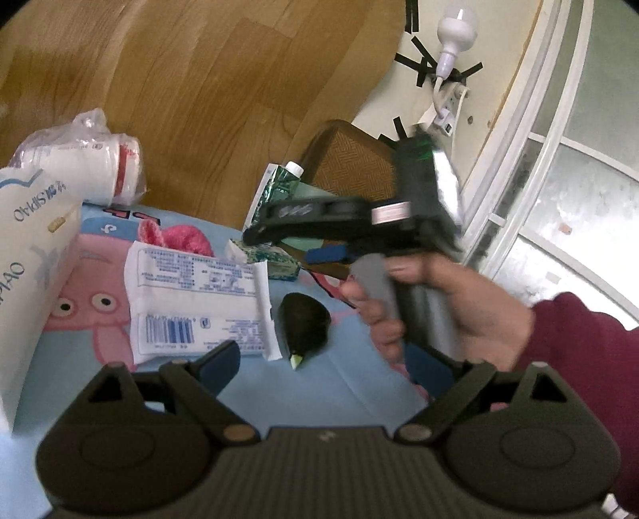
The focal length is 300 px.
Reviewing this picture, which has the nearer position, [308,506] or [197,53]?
[308,506]

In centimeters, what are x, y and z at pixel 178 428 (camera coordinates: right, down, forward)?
(-3.4, 3.6, 5.6)

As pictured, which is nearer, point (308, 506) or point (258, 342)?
point (308, 506)

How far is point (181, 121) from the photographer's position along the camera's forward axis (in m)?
0.35

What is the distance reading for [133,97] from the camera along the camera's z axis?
29.7 centimetres

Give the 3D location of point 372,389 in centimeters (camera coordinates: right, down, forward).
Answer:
(3.7, 9.3, 22.6)

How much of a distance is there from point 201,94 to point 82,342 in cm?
37.8

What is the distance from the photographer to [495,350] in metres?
0.18

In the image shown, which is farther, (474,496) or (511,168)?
(511,168)

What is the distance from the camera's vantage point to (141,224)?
0.551 ft

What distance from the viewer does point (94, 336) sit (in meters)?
0.13

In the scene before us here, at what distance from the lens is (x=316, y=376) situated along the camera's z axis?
0.21 meters

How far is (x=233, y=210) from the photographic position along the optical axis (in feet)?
1.54

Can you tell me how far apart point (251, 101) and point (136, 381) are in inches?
17.14

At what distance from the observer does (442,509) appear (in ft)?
0.11

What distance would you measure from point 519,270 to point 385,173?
1.302ft

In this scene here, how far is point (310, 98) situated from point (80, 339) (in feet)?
1.50
